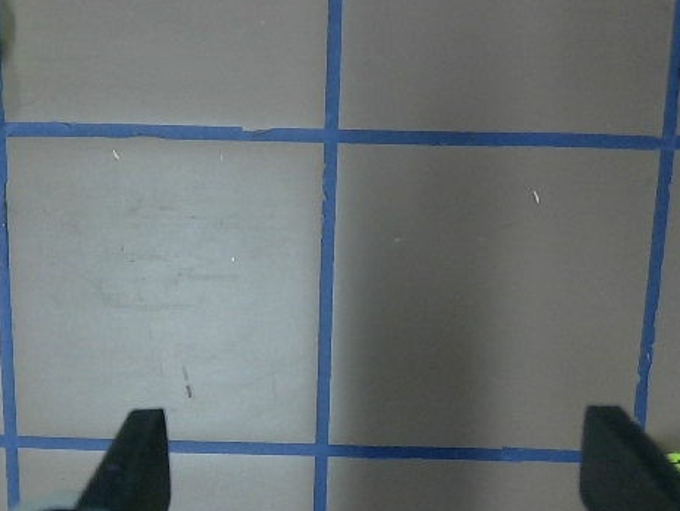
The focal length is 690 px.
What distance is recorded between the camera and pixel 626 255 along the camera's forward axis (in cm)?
50.7

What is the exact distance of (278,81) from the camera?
48.5 cm

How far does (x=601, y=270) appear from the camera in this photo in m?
0.508

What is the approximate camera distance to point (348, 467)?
530 mm

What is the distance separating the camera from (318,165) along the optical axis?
1.621 feet

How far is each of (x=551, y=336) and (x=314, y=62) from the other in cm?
26.5

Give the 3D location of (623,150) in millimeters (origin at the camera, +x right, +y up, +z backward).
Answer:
(202, 75, -495)

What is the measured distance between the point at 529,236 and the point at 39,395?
15.20 inches

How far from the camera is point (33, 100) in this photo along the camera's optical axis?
0.485 metres

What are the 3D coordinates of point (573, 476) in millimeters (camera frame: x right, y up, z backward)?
(179, -170, -532)

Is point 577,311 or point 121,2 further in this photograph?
point 577,311

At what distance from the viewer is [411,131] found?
491mm

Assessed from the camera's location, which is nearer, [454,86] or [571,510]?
[454,86]

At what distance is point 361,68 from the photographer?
1.588 ft

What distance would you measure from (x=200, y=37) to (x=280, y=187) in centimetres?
11.8

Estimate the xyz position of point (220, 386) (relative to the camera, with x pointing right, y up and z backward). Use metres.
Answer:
(-0.091, -0.099, -0.519)

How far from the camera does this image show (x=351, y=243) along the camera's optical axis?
50.3 centimetres

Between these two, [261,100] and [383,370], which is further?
[383,370]

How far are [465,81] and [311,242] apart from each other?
6.22 inches

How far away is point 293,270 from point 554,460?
0.810ft

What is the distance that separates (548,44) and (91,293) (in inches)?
14.72
